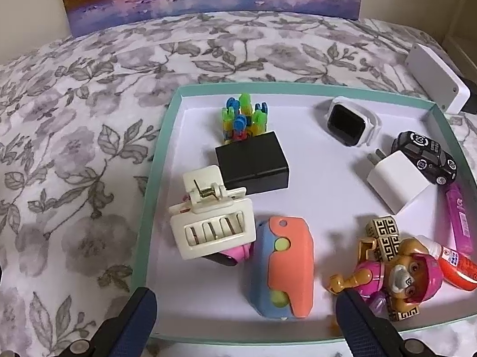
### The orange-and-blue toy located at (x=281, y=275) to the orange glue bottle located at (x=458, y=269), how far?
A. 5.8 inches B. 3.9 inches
A

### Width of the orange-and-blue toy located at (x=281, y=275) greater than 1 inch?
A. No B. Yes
B

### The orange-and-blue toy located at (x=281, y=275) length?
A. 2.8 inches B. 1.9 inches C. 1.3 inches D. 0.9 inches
A

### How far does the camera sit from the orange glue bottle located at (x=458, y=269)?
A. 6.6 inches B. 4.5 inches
A

